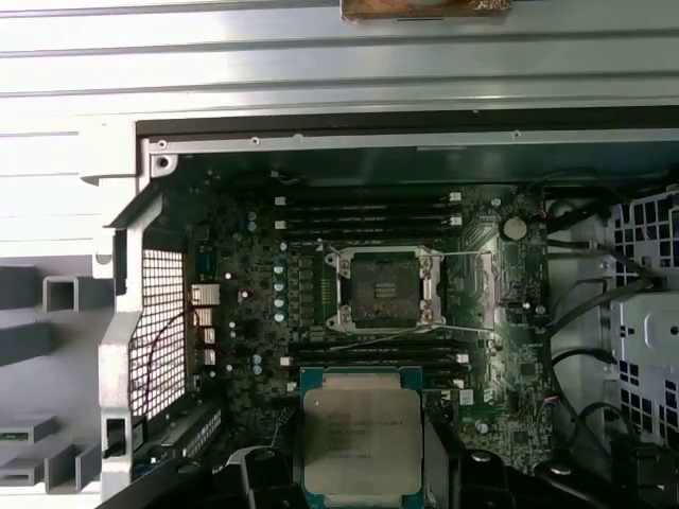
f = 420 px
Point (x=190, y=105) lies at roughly 39.3 centimetres from the camera.
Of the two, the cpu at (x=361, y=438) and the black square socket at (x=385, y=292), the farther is the black square socket.
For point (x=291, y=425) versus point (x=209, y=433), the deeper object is point (x=209, y=433).
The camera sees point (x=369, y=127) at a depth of 22.1 centimetres.
